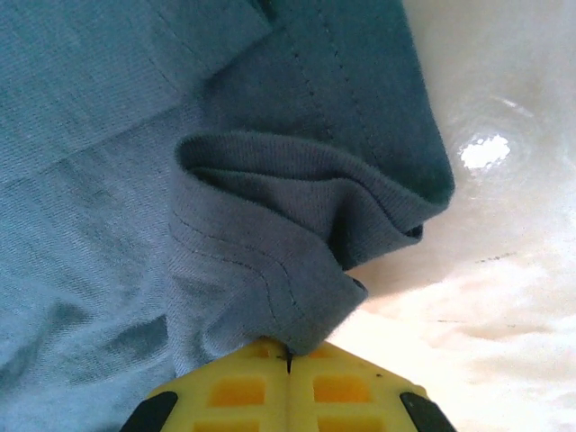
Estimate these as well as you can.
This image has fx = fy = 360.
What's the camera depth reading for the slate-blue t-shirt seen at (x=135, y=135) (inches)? 3.1 inches from the camera.
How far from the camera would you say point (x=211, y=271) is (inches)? Its depth is about 3.4 inches.
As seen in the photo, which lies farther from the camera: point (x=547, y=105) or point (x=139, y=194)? I'd go with point (x=139, y=194).
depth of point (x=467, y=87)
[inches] 2.4 inches from the camera.
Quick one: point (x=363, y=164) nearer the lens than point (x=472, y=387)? yes
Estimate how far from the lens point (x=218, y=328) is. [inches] The camera is 3.7 inches from point (x=218, y=328).
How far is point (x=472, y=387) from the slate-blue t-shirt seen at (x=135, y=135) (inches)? 4.8 inches or so.
